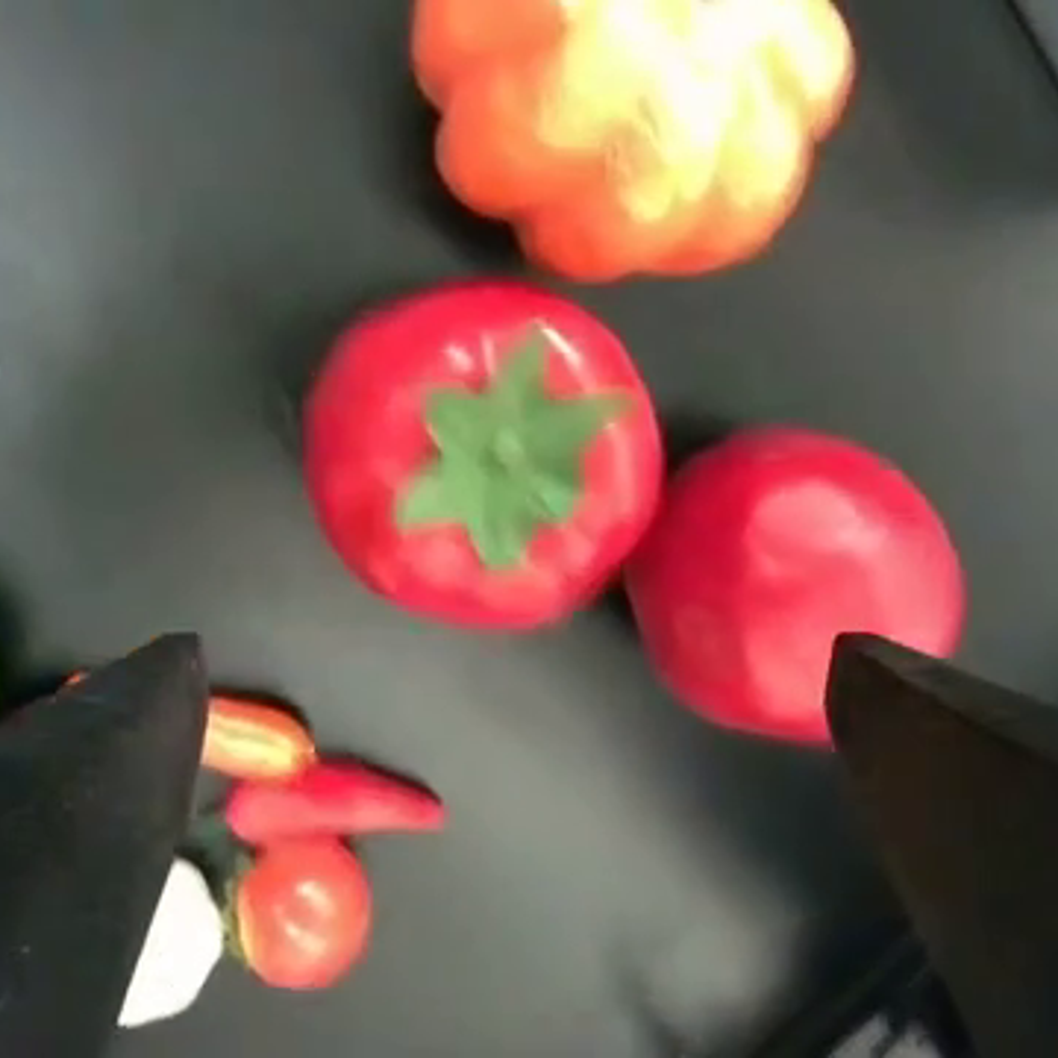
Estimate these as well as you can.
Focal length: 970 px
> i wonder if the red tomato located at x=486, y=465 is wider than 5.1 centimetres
Yes.
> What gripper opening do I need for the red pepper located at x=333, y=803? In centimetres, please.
1.8 centimetres.
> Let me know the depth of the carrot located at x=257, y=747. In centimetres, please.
22.6 centimetres.
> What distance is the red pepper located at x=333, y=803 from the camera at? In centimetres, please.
23.3 centimetres.
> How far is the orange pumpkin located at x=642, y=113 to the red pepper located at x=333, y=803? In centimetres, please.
16.5 centimetres.
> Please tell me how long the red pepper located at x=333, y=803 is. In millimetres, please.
50 millimetres.
